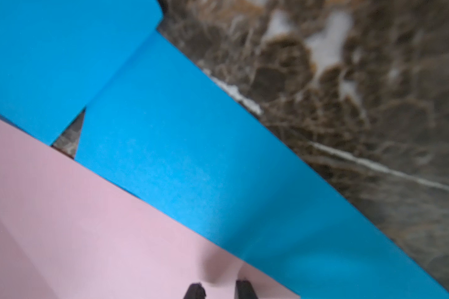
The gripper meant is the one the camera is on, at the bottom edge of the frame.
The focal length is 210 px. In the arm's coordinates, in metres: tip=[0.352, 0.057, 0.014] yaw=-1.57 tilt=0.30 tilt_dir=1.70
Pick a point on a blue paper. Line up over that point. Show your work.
Blue paper: at (33, 49)
Going straight down, the gripper lands at: (221, 287)
Error right in the picture: about -0.063 m
Error up in the picture: about 0.091 m
Picture right, in the arm's axes = (cos(yaw), sin(yaw)) = (cos(-1.57), sin(-1.57)) = (0.001, -1.000)
Picture up, in the arm's axes = (-sin(yaw), cos(yaw)) = (1.000, 0.001)
Move = error right * picture right + error up * picture up = -0.063 * (0.001, -1.000) + 0.091 * (1.000, 0.001) = (0.091, 0.063) m
Goal = tip + move = (0.352, 0.057) + (0.091, 0.063) = (0.443, 0.120) m
Length of the move = sqrt(0.091^2 + 0.063^2) = 0.111 m
Lined up before moving (within 0.02 m)? 0.111 >= 0.02, so no
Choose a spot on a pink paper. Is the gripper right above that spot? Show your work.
Pink paper: at (60, 270)
Going straight down, the gripper lands at: (221, 287)
Error right in the picture: about -0.097 m
Error up in the picture: about -0.015 m (measured parallel to the ground, though from here the point appears above the landing spot)
Picture right, in the arm's axes = (cos(yaw), sin(yaw)) = (cos(-1.57), sin(-1.57)) = (0.001, -1.000)
Picture up, in the arm's axes = (-sin(yaw), cos(yaw)) = (1.000, 0.001)
Move = error right * picture right + error up * picture up = -0.097 * (0.001, -1.000) + (-0.015) * (1.000, 0.001) = (-0.015, 0.097) m
Goal = tip + move = (0.352, 0.057) + (-0.015, 0.097) = (0.337, 0.154) m
Length of the move = sqrt((-0.015)^2 + 0.097^2) = 0.098 m
Lined up (within 0.02 m)? 0.098 >= 0.02, so no
